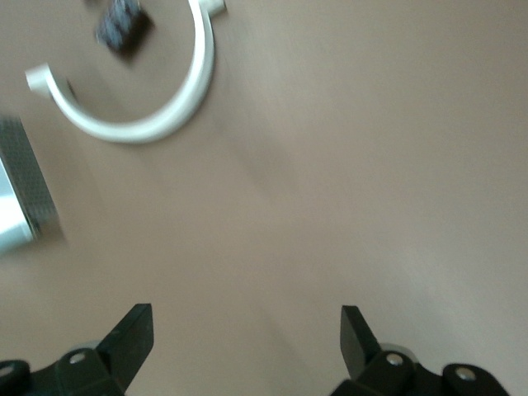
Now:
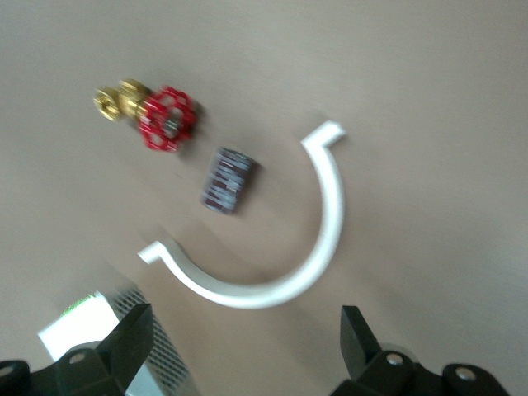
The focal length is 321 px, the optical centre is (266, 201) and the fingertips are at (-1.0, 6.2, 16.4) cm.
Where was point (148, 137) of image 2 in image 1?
out of view
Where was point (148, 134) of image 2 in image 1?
out of view
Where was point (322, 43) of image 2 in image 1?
out of view
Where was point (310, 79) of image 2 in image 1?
out of view
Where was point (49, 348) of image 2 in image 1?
out of view
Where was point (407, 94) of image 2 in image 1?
out of view
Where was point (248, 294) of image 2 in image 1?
[119, 129]
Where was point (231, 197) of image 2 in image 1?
[120, 36]
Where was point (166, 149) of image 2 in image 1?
out of view
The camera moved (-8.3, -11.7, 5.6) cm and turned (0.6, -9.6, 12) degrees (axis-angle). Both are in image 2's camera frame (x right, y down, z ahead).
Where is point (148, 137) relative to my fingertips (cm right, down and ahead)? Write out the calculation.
Same point in image 1: out of view, so can't triangulate
Depth by eye: about 23.9 cm
Right of the camera = (x - centre x) * depth / focal length = (148 - 266) * 23.9 / 321 = -8.8 cm
Down from the camera = (y - centre y) * depth / focal length = (137 - 201) * 23.9 / 321 = -4.8 cm
From the fingertips = (right, down, depth) - fingertips = (-8.8, -4.8, 23.9) - (-1.0, 6.2, 16.4) = (-7.8, -11.0, 7.5) cm
Would the fingertips close on that exact spot? no
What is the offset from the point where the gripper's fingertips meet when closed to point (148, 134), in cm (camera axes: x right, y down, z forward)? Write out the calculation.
Same point in image 1: out of view, so can't triangulate
Depth by eye: about 23.8 cm
Right of the camera: about -8.9 cm
Down from the camera: about -5.0 cm
From the fingertips = (right, down, depth) - fingertips = (-8.9, -5.0, 23.8) - (-1.0, 6.2, 16.4) = (-7.9, -11.2, 7.4) cm
Would the fingertips close on that exact spot? no
